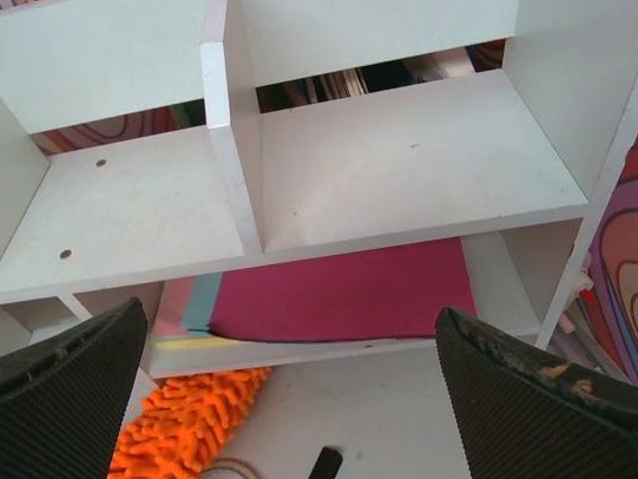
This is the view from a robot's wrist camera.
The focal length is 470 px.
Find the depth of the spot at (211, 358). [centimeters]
37.2cm
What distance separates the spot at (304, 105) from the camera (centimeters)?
40.5cm
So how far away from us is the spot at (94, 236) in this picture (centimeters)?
30.6cm
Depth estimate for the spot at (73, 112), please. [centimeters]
34.3cm
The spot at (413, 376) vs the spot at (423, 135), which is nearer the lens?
The spot at (423, 135)
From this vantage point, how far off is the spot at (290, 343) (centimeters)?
36.2cm
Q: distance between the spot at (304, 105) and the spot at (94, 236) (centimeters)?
20.4cm
